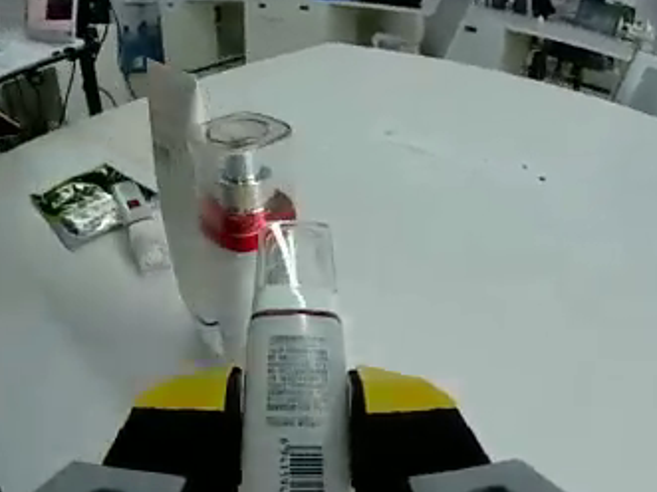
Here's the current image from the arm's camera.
The point at (x=32, y=322) has a depth from the camera of 282 millimetres.
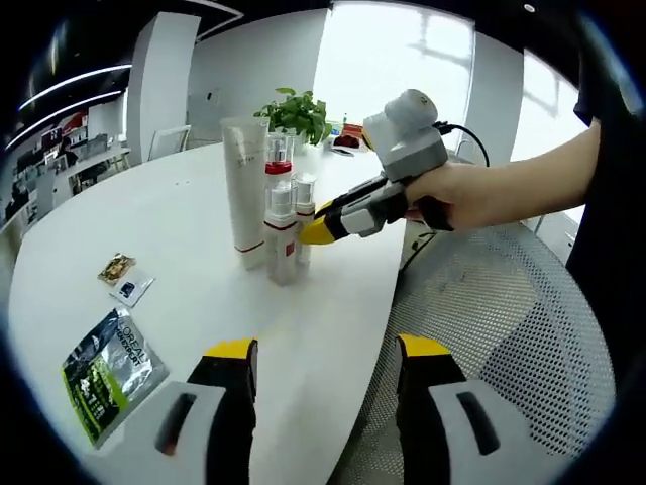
The point at (x=356, y=272) has a depth from the camera of 302 millimetres.
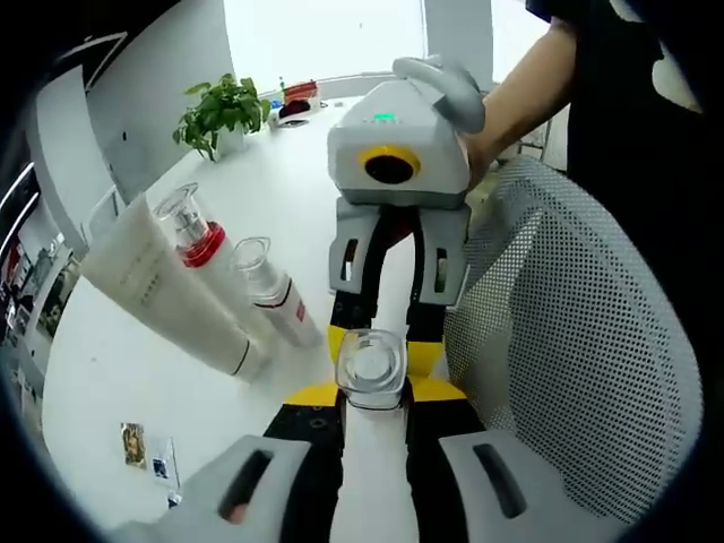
The point at (x=165, y=235) has a depth from the camera of 110 millimetres.
